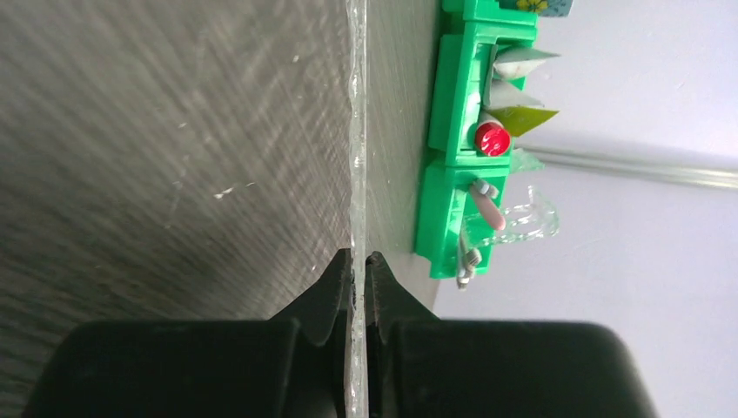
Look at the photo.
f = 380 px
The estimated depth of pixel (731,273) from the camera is 64.3 centimeters.
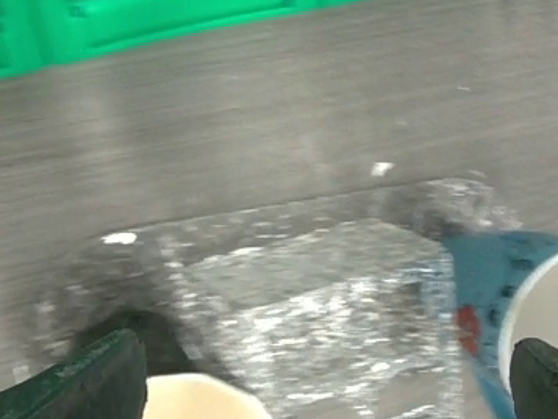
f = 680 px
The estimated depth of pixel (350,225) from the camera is 36.4 centimeters.
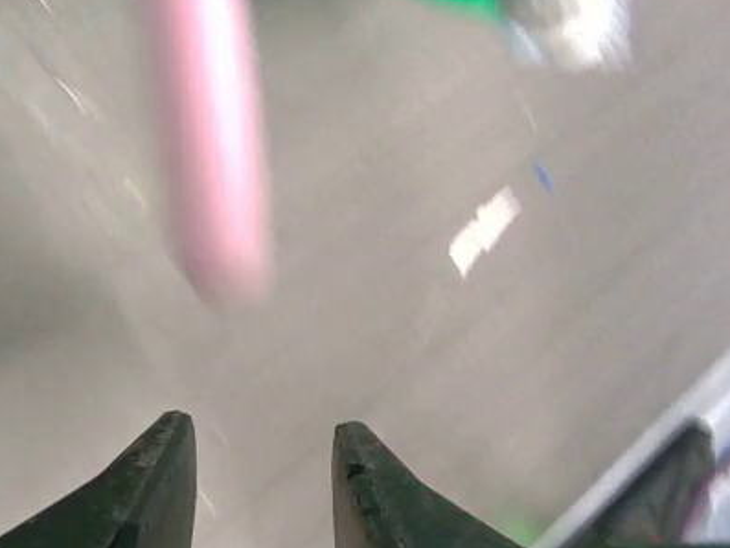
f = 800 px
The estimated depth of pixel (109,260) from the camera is 16.0 centimeters.
